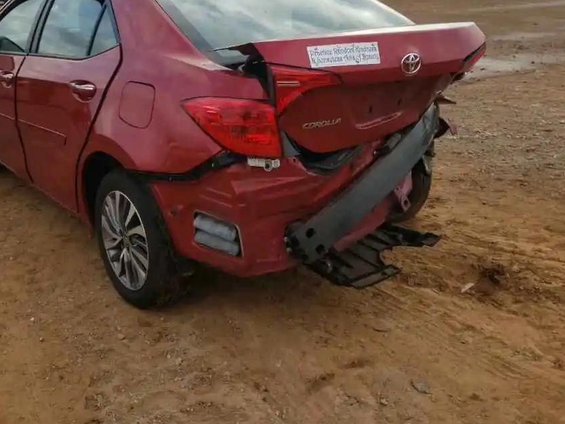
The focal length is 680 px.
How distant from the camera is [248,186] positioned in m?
2.93

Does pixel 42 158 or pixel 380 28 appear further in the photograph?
pixel 42 158

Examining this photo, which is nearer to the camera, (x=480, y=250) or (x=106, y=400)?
(x=106, y=400)

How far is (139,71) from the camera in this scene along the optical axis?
128 inches

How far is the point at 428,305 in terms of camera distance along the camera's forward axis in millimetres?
3702

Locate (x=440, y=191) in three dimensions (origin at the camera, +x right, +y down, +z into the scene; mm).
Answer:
(1214, -165, 5296)

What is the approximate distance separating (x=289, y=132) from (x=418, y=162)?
113 cm

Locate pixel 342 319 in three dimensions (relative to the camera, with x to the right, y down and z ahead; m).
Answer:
(0.31, 0.55, 3.59)

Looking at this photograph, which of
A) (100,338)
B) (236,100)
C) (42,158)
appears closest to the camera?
(236,100)

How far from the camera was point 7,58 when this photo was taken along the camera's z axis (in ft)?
15.0

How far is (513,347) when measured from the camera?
3.35 meters

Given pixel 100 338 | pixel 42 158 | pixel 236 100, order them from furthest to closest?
1. pixel 42 158
2. pixel 100 338
3. pixel 236 100

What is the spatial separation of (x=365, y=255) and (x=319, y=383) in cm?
73

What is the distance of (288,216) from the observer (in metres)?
3.07

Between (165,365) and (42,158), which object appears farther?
(42,158)

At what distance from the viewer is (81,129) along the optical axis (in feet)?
11.9

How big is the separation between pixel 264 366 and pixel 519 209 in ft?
8.32

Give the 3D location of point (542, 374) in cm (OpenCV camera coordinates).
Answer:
(116, 72, 315)

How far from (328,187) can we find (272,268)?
17.8 inches

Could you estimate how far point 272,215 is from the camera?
3.02 meters

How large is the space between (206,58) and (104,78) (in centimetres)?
70

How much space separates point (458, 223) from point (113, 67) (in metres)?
2.57

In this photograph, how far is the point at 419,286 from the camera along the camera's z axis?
153 inches
